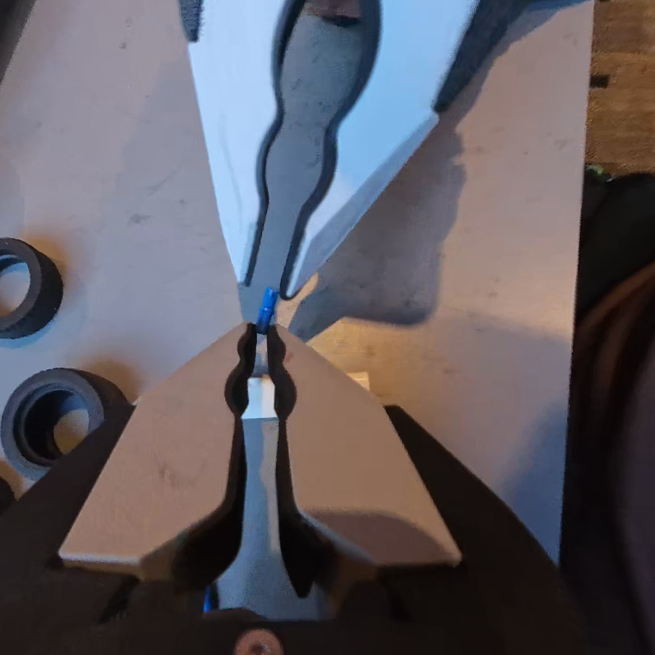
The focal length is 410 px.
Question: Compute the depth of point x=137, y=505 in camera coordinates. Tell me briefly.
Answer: Measured from the camera, point x=137, y=505 is 6.5 cm away.

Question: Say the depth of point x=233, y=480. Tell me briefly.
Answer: From the lens, point x=233, y=480 is about 7.3 cm away.

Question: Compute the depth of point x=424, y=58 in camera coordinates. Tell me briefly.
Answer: The range from the camera to point x=424, y=58 is 11.3 cm.

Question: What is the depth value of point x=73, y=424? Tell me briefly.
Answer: Point x=73, y=424 lies at roughly 15.7 cm from the camera.

